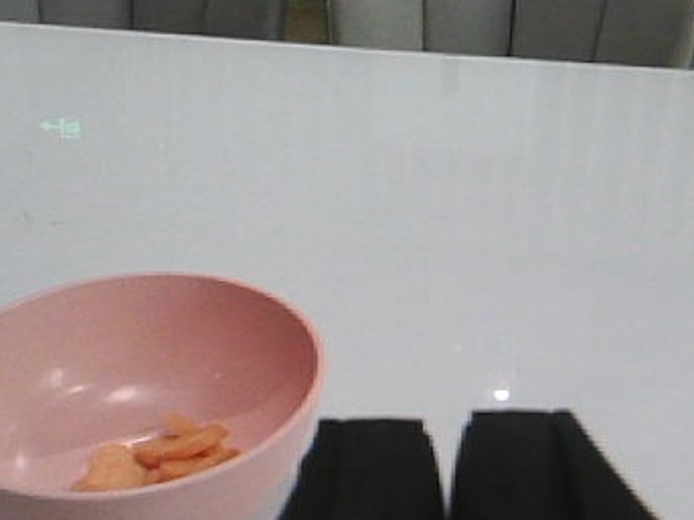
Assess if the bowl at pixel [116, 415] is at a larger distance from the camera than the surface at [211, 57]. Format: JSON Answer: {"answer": false}
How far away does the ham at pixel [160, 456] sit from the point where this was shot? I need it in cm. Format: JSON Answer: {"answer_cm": 36.7}
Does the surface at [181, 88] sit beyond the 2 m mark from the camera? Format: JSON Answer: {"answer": false}
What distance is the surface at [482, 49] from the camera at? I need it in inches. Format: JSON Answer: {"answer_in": 51.8}
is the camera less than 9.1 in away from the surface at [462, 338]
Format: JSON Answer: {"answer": false}
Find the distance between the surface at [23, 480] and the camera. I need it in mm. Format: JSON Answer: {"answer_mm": 357}
